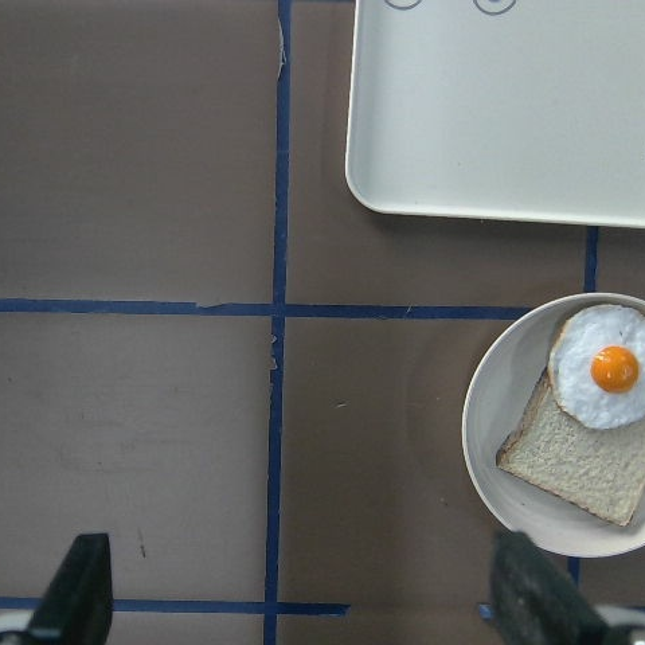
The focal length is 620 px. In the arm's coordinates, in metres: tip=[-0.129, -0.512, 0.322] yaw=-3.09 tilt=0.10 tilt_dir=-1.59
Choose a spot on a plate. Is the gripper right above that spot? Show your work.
Plate: pixel (480, 429)
Where the gripper would land: (264, 391)
Offset right in the image ~ 0.164 m
Offset up in the image ~ -0.030 m
Image right, in the arm's axes = (cos(yaw), sin(yaw)) = (cos(-3.09), sin(-3.09)) = (-0.999, -0.052)
Image up, in the arm's axes = (-sin(yaw), cos(yaw)) = (0.052, -0.999)
Move = offset right * image right + offset up * image up = 0.164 * (-0.999, -0.052) + (-0.030) * (0.052, -0.999) = (-0.165, 0.021) m
Goal = tip + move = (-0.129, -0.512) + (-0.165, 0.021) = (-0.294, -0.491) m
Distance to move = sqrt((-0.165)**2 + 0.021**2) = 0.166 m
Lined up (within 0.02 m)? 0.166 >= 0.02, so no
